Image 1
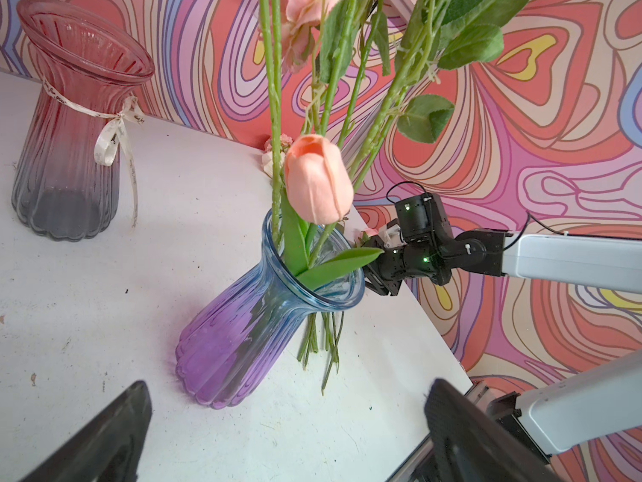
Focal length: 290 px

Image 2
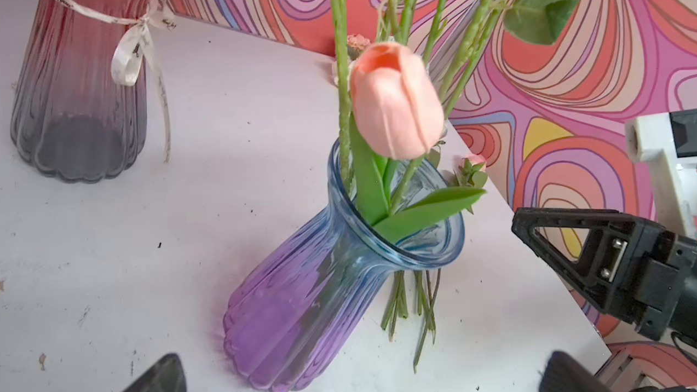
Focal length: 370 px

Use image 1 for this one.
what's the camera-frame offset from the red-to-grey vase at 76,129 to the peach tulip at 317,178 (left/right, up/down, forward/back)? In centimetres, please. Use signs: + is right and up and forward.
21.3, -6.9, -14.0

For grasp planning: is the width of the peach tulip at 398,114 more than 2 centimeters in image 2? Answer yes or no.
Yes

